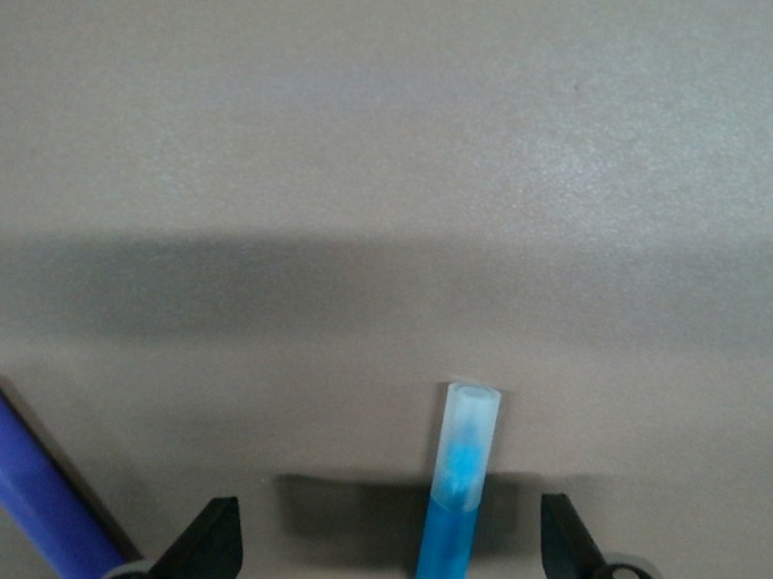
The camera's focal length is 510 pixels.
With respect to the fingers, the blue marker is located on the right.
From where the picture was taken, the blue marker is about fifteen centimetres away.
